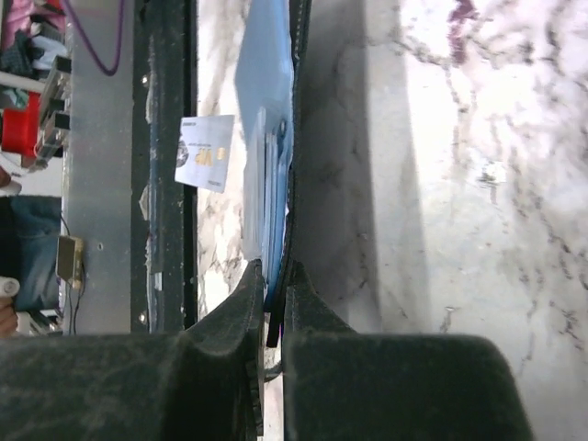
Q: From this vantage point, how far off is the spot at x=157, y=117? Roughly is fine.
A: 355 millimeters.
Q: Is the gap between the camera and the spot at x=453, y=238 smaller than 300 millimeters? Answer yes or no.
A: Yes.
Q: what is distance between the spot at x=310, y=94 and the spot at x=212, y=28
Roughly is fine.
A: 140 millimeters.
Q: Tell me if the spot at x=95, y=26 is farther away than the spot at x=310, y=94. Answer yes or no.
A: Yes.
